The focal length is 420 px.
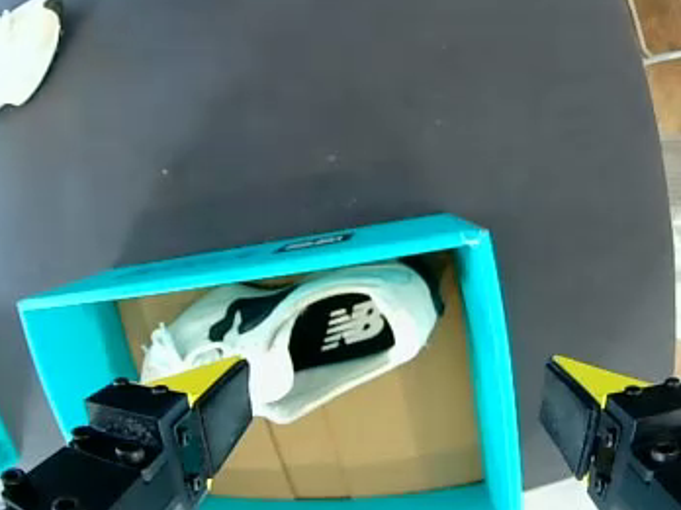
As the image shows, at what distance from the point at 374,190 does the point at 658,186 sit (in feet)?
0.946

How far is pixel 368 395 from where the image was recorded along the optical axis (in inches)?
15.12

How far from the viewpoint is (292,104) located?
0.357m

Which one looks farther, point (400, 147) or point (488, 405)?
point (400, 147)

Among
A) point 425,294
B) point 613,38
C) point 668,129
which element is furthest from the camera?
point 668,129

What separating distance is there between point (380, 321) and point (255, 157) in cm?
18.5

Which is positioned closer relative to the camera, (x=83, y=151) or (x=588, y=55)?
(x=588, y=55)

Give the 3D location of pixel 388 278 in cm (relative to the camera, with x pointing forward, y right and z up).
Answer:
(27.9, 3.2, -1.6)

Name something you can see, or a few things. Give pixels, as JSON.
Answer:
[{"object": "teal shoebox", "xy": [492, 376]}]

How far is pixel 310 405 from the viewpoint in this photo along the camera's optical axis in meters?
0.283

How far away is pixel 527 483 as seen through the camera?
38.7cm

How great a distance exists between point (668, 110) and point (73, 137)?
147.8 centimetres

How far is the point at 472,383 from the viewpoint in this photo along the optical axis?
371 millimetres

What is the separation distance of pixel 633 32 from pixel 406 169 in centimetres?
28.5

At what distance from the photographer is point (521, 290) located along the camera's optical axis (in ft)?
1.167

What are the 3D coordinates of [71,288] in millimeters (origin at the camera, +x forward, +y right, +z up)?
(294, -227, -34)

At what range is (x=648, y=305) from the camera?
341mm

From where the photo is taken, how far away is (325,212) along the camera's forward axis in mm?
368
